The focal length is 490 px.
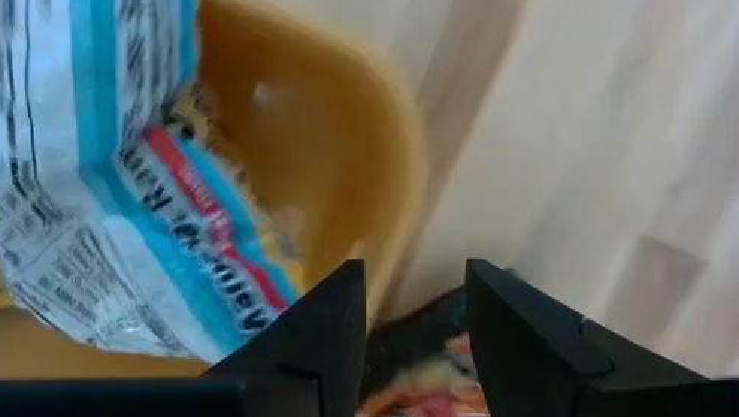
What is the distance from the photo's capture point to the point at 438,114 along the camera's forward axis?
0.632 feet

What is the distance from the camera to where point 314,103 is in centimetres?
18.1

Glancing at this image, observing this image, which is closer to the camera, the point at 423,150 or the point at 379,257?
the point at 379,257

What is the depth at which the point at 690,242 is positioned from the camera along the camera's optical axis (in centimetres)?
21.5

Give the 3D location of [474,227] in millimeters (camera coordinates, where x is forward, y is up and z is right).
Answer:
(206, -8, 44)

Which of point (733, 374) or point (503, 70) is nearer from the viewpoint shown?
point (503, 70)

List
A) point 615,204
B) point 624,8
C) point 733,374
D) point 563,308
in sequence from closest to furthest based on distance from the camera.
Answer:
point 563,308 < point 624,8 < point 615,204 < point 733,374

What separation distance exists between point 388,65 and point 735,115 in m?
0.149

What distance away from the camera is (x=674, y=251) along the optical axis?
8.50 inches

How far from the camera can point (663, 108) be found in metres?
0.199

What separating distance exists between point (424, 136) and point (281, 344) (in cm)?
14.1

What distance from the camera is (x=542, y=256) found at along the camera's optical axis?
8.33 inches

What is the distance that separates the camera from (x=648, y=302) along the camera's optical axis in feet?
0.726

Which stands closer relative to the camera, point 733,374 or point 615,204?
point 615,204

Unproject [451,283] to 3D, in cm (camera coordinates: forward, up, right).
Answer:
(21.2, -3.2, 3.6)

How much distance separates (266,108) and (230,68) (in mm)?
19

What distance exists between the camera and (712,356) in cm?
23.1

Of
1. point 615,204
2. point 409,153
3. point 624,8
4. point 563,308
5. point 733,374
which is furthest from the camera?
point 733,374

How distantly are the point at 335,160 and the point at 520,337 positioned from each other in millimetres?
125

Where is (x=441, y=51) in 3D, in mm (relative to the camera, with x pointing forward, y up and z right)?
(187, 61, 28)

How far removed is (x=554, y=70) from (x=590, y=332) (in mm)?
148

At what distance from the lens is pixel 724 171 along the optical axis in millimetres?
208

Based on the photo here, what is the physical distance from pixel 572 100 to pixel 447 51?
0.183ft
